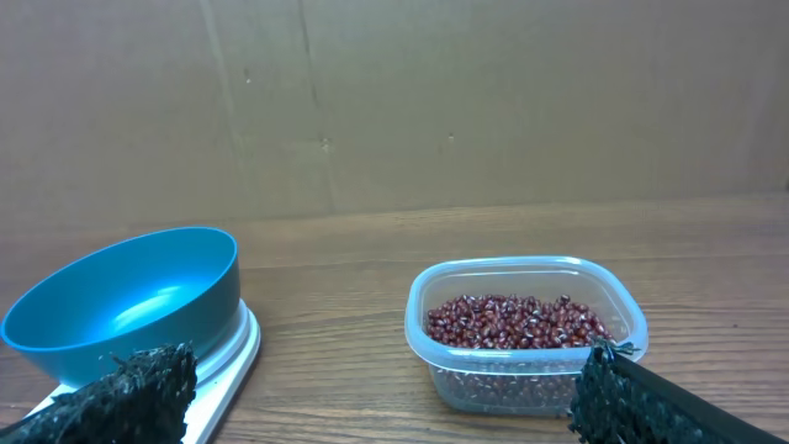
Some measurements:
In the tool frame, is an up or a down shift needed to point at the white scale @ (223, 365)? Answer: down
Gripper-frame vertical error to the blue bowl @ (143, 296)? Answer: down by 158 mm
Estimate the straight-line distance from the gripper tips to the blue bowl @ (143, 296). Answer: about 383 mm
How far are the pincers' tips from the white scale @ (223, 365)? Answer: about 285 mm
